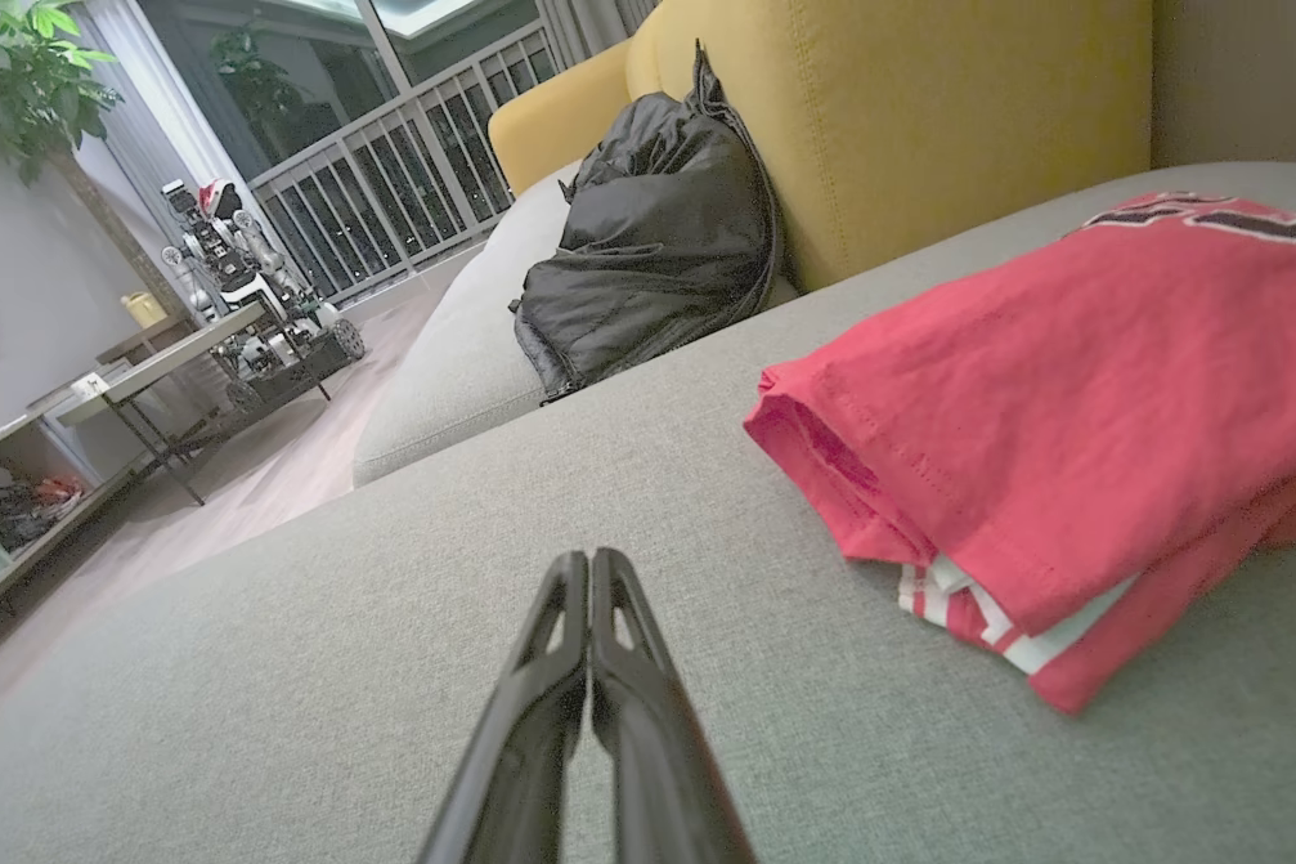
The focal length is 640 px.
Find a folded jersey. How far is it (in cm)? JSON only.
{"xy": [1110, 398], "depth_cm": 19.2}
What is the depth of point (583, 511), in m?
0.34
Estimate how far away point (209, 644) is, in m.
0.41
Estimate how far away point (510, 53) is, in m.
3.68
